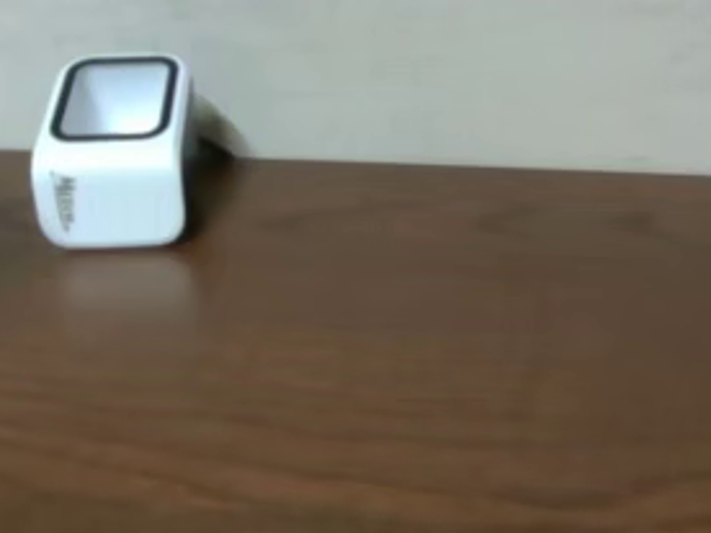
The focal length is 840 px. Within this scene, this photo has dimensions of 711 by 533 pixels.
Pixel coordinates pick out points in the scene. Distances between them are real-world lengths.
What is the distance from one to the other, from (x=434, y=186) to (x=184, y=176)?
0.171 meters

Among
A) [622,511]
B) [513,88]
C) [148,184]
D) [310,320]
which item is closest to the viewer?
[622,511]

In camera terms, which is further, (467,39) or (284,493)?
(467,39)

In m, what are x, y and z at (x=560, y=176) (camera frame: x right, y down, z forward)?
(0.145, -0.063, 0.585)

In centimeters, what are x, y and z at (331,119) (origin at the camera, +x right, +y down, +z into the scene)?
(-1.7, -10.5, 60.4)

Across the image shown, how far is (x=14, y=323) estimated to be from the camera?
44.8 cm

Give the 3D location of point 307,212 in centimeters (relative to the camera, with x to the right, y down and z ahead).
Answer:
(-3.0, -3.5, 55.0)

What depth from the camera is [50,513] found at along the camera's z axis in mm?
327

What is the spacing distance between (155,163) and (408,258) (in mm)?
156

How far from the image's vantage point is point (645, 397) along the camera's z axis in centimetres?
37.2

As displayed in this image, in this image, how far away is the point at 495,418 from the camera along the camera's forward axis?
36.4 centimetres

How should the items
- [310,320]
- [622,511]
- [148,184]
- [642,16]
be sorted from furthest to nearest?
[642,16], [148,184], [310,320], [622,511]

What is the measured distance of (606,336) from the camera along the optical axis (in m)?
0.414

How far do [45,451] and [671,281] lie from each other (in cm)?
33.1

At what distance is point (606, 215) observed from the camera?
0.531 m

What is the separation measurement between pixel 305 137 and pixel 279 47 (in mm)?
67

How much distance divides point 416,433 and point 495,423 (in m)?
0.035

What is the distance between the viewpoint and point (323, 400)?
380 mm

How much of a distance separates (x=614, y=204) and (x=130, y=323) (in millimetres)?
312

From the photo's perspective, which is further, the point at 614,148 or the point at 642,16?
the point at 614,148

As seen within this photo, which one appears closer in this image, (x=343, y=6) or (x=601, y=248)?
(x=601, y=248)

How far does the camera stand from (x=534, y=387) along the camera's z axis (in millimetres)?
381

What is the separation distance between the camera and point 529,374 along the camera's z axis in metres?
0.391
